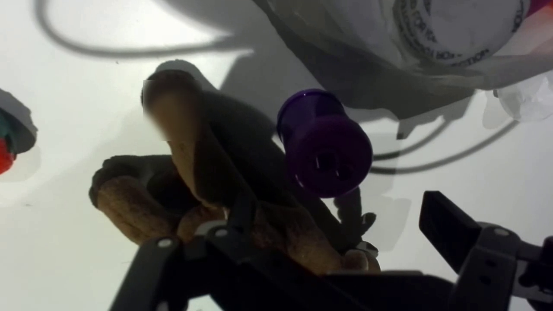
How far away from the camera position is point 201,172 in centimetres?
15.3

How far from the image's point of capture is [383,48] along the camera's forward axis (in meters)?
0.12

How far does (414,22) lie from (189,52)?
121 millimetres

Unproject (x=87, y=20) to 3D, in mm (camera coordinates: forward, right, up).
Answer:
(164, -98, 71)

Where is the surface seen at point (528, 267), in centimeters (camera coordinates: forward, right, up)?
(11.1, 8.7, -3.8)

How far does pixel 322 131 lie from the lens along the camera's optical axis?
0.15 metres

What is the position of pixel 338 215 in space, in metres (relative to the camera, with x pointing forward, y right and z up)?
(0.251, 0.048, -0.046)

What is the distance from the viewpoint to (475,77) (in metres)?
0.12

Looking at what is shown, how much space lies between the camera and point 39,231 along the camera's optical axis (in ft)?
0.76

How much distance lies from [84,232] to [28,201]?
0.136ft

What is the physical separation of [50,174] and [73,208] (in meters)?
0.03

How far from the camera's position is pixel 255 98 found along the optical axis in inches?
7.67

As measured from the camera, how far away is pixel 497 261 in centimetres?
9.3

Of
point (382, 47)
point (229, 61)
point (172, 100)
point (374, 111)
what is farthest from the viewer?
point (374, 111)

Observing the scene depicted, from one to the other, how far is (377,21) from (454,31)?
0.03m

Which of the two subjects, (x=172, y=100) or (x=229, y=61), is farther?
(x=229, y=61)

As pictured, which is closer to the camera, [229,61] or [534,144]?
[229,61]

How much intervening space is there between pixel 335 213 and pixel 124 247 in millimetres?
167

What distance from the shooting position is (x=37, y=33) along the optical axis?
16.6 cm

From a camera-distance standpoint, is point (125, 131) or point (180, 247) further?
point (125, 131)

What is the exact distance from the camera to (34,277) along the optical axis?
0.26 metres

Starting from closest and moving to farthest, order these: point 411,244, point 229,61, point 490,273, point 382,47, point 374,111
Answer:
1. point 490,273
2. point 382,47
3. point 229,61
4. point 374,111
5. point 411,244

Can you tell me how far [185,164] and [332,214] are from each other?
136 millimetres
